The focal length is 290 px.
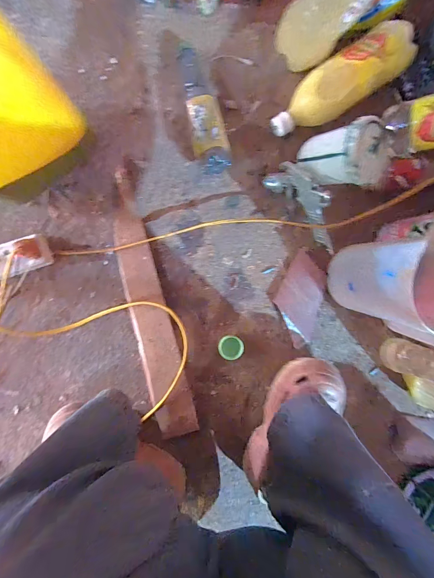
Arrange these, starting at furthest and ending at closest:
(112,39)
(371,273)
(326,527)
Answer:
(112,39), (371,273), (326,527)

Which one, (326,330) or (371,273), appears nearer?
(371,273)

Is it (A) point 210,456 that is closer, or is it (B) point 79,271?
(B) point 79,271

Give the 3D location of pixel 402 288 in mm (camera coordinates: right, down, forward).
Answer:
(236, -1, 372)

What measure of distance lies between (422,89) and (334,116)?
15.9 centimetres

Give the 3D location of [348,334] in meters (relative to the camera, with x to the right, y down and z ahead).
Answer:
(0.258, 0.089, 0.572)

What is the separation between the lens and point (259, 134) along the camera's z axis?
51.8 cm

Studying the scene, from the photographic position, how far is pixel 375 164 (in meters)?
0.418

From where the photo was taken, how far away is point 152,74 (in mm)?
495

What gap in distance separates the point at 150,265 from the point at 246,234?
0.594 feet

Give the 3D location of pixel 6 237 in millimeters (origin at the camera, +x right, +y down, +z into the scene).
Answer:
(-352, -87, 491)

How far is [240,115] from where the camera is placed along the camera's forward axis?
51.6cm

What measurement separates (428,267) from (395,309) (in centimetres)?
10.9

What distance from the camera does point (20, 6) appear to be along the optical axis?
46.1 centimetres

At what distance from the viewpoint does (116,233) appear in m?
0.503

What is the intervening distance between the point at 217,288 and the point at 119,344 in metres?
0.202

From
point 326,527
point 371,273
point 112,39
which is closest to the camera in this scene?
point 326,527

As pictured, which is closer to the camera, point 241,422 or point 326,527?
point 326,527

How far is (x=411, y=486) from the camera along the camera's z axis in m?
0.578

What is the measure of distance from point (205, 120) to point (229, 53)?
0.510ft

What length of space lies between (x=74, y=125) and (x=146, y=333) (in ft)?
1.066

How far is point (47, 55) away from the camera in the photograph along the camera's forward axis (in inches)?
18.56

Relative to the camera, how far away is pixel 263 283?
0.541m
